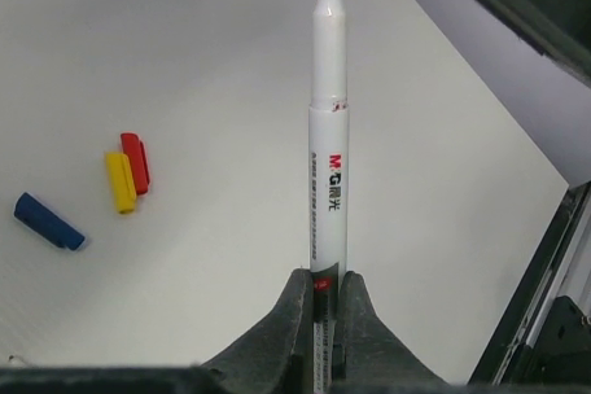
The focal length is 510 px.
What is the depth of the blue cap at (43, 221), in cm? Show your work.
True span ~ 4.2 cm
Edges: (17, 202), (79, 247)
Apparent span = sqrt((79 - 17)**2 + (247 - 202)**2) = 77 px
Distance = focal length * true span / apparent span = 510 * 4.2 / 77 = 27.8 cm
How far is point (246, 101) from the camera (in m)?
0.407
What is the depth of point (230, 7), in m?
0.430
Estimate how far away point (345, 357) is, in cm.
8.7
